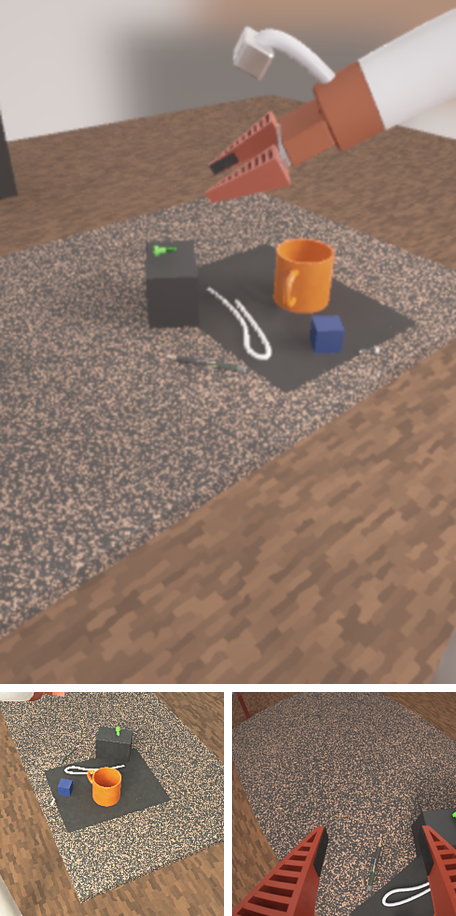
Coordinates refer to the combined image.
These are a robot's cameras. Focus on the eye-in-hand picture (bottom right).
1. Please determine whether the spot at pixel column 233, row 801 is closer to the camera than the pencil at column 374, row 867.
No.
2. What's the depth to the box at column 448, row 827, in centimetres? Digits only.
27.7
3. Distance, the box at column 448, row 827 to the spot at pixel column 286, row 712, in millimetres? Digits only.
679
